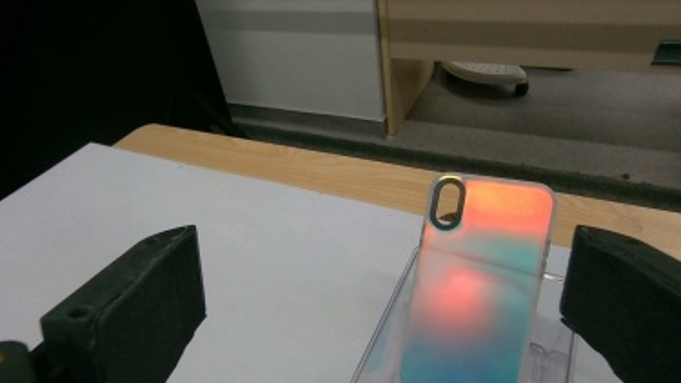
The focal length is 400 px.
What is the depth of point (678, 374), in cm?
6.6
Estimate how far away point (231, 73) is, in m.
1.74
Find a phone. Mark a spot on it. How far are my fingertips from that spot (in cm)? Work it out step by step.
Where the fingertips would meet: at (377, 238), depth ≈ 11.2 cm
Phone: at (483, 245), depth ≈ 23.5 cm
Forward = object depth − fingertip depth = 23.5 − 11.2 = 12.3 cm
Right of the fingertips ≈ 7.3 cm
Down from the fingertips ≈ 1.2 cm
Distance = √(forward² + right² + down²) = √(12.3² + 7.3² + 1.2²) = 14.4 cm
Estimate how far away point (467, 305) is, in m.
0.24
